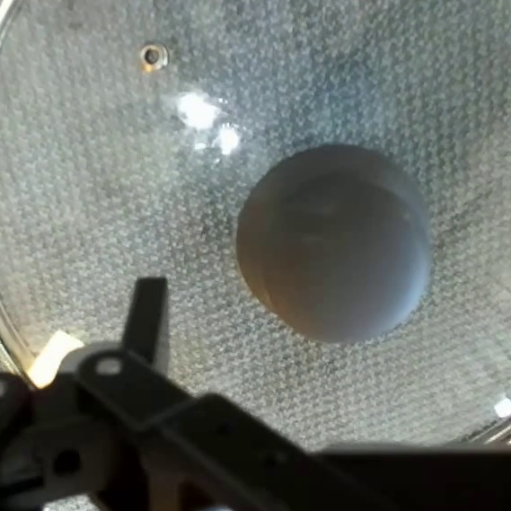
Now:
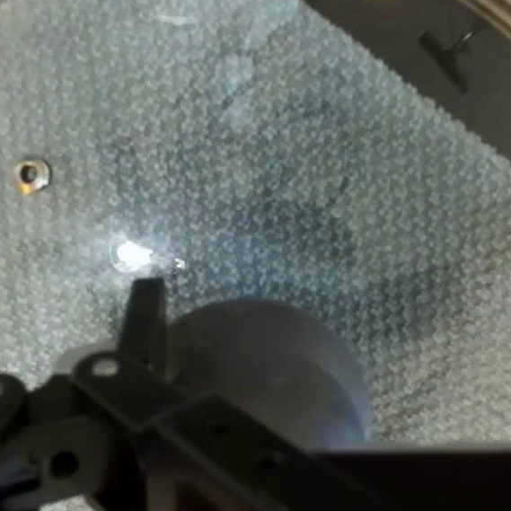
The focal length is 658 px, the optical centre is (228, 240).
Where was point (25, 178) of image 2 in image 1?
[148, 60]
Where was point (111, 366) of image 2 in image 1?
on the gripper
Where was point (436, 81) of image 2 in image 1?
out of view
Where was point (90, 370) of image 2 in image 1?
on the gripper
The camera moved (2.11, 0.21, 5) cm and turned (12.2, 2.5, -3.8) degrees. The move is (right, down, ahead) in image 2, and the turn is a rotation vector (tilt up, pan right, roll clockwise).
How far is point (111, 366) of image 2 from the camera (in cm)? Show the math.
Same point in image 1: it moves with the camera, so can't triangulate
Depth ≈ 11.5 cm
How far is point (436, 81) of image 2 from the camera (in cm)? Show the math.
Same point in image 1: out of view, so can't triangulate
Depth ≈ 19.4 cm
